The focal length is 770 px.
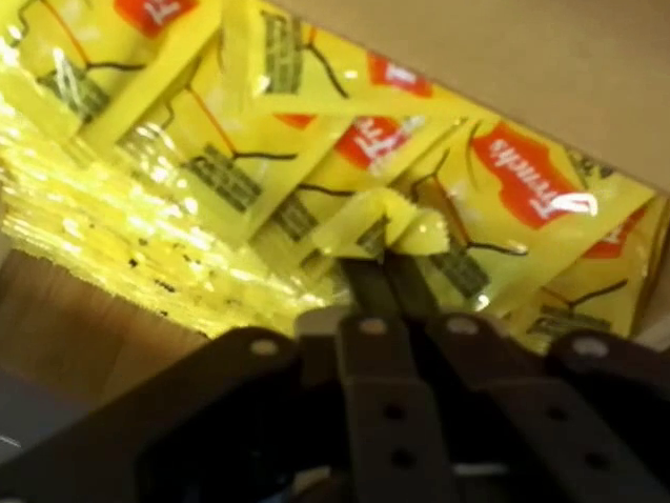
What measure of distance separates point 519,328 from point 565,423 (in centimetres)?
7.7

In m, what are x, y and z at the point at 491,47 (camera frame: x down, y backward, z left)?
(-0.038, -0.149, -0.029)

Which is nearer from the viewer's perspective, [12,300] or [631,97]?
[631,97]

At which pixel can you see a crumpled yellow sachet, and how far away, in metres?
(386, 222), 0.163 metres

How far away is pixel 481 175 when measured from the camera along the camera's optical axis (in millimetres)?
164

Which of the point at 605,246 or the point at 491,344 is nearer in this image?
the point at 491,344

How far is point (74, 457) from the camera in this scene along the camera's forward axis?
9.3 cm

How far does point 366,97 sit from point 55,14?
0.062 meters

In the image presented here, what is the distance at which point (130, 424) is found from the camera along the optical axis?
0.325 feet

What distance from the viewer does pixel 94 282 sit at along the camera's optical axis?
0.249 metres

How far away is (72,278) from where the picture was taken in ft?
0.829

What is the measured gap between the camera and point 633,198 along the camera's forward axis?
0.163 metres

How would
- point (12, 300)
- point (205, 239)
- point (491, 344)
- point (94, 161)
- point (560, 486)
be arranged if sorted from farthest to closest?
1. point (12, 300)
2. point (205, 239)
3. point (94, 161)
4. point (491, 344)
5. point (560, 486)

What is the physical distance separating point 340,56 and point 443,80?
0.019 m

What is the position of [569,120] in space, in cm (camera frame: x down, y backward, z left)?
(-2.5, -15.0, -4.3)

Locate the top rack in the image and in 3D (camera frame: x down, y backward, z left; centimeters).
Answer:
(496, 49), at (-3.8, -14.9, -3.0)

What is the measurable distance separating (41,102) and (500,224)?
0.319 ft

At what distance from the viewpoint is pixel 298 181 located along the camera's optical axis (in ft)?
0.533

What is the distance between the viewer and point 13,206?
0.204 m
